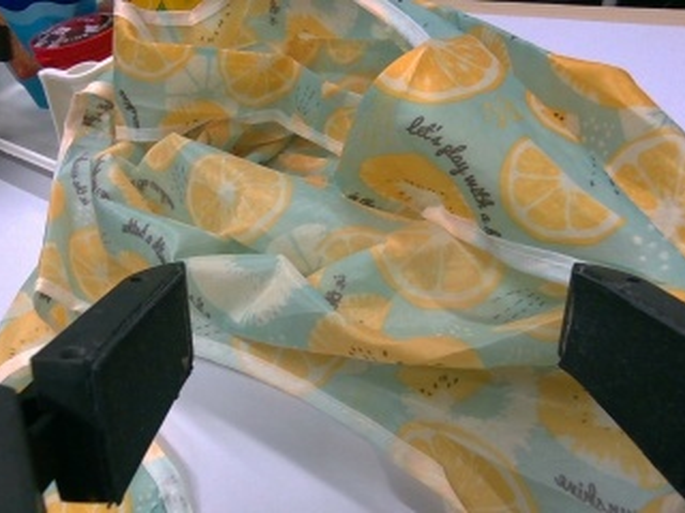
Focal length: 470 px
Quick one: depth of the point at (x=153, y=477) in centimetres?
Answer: around 16.3 centimeters
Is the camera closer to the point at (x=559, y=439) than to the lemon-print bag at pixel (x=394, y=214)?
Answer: yes
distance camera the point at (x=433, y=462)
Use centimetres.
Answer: around 15.4 centimeters
